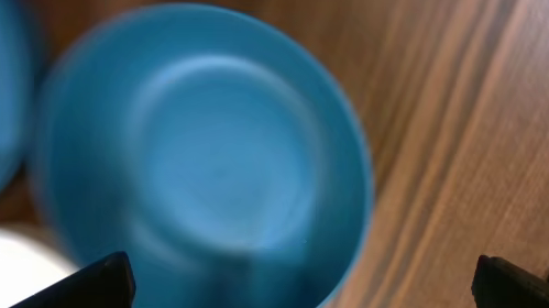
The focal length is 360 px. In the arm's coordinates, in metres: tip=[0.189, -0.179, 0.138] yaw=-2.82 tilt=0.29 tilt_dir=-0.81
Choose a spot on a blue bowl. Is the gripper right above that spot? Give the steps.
Blue bowl: at (201, 169)
Going straight down, the gripper lands at: (341, 159)
Offset right in the image ≈ -0.102 m
Offset up in the image ≈ -0.015 m
Image right, in the arm's axes = (cos(yaw), sin(yaw)) = (cos(-2.82), sin(-2.82)) = (-0.949, -0.316)
Image up, in the arm's axes = (-sin(yaw), cos(yaw)) = (0.316, -0.949)
Move = offset right × image right + offset up × image up = -0.102 × (-0.949, -0.316) + (-0.015) × (0.316, -0.949) = (0.092, 0.046) m
Target = tip + move = (0.189, -0.179) + (0.092, 0.046) = (0.281, -0.133) m
Length of the move = √(0.092² + 0.046²) = 0.103 m
Lined up (within 0.02 m)? 0.103 ≥ 0.02, so no
